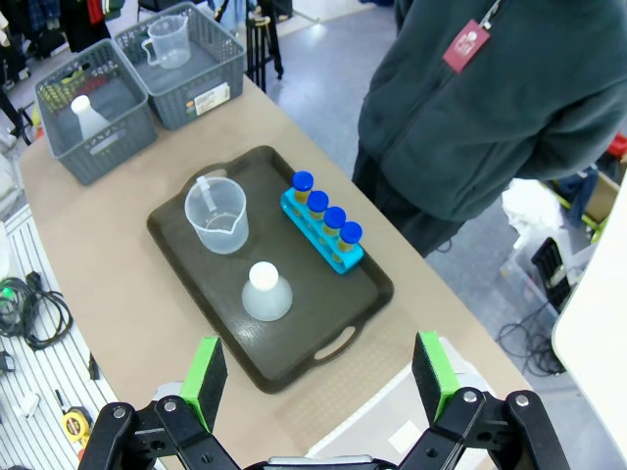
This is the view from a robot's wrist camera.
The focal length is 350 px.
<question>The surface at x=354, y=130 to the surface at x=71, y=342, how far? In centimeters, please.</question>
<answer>about 169.3 centimetres</answer>
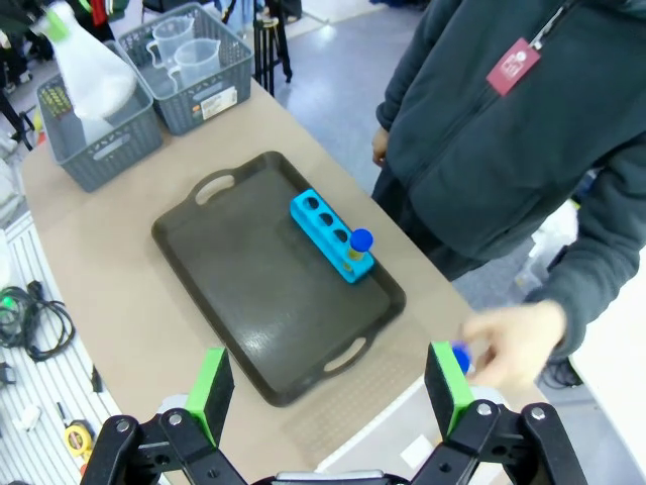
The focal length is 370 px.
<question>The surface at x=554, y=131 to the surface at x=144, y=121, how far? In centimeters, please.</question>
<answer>about 68.0 centimetres</answer>
